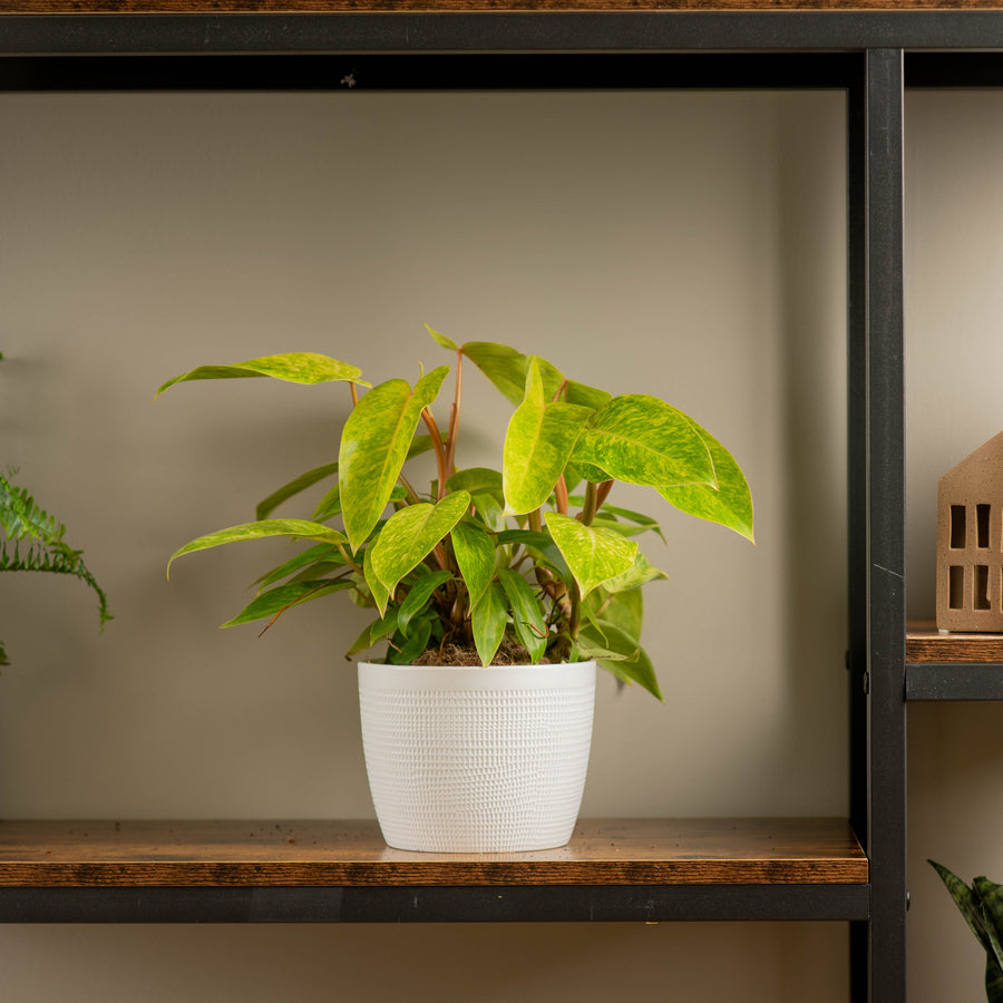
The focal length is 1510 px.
Question: Give me the depth of the plant stem located at (455, 416). Tell me briefly.
Answer: About 1.13 m from the camera.

Question: What's the distance from my viewpoint to the potted plant located at (483, 577)? Tell me briefly.
Answer: Looks like 1.01 m.

Question: Tell me if the textured white planter is farther away than the spot at (31, 117). (Y/N)
Answer: N

Question: Quick sanity check: the spot at (965, 859) more than 2 m out from the camera? (Y/N)
Answer: N

Question: Checking: how far is the spot at (239, 191) from my camera right now? Tell me briefly.
Answer: About 1.25 m from the camera.

